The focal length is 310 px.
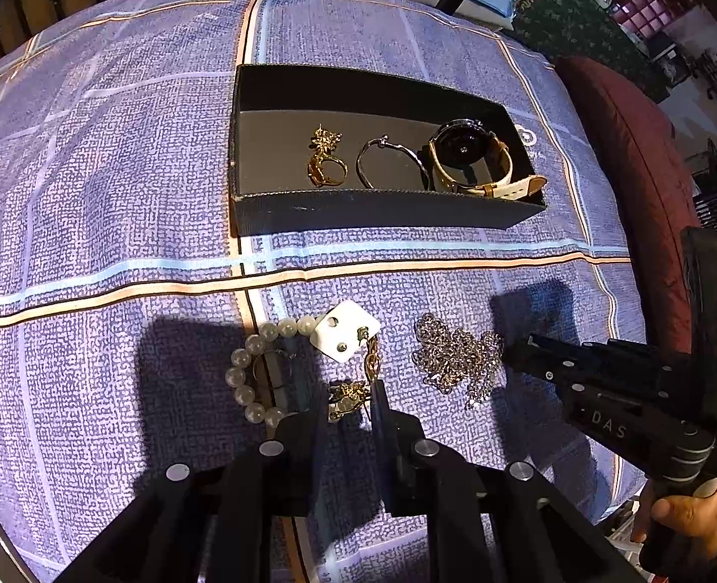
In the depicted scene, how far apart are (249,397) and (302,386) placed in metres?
0.028

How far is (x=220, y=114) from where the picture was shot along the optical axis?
17.4cm

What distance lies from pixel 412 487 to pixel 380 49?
33.0 cm

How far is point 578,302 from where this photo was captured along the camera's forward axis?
8.88 inches

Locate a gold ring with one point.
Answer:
(325, 163)

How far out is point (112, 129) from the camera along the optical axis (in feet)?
0.466

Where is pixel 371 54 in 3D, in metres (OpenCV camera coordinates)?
(0.014, -0.220, 0.226)

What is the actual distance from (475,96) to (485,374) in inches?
8.03

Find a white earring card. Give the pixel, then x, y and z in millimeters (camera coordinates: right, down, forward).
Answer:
[345, 334], at (-6, 22, 157)

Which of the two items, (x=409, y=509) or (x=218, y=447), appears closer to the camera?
(x=409, y=509)

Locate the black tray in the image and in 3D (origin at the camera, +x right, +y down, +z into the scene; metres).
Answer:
(381, 211), at (0.013, -0.044, 0.167)

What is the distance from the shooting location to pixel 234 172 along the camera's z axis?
0.407ft

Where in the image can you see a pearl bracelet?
(242,363)

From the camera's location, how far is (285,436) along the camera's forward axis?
0.085m

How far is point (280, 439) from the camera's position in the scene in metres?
0.084

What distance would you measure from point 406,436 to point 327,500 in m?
0.085

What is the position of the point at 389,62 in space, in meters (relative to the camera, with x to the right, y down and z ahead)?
(0.030, -0.214, 0.232)

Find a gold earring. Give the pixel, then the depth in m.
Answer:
(351, 391), 0.156 m

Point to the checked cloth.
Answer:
(98, 170)

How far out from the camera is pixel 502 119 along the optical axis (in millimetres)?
207

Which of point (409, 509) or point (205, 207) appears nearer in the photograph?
point (409, 509)

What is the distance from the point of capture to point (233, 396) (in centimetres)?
13.8
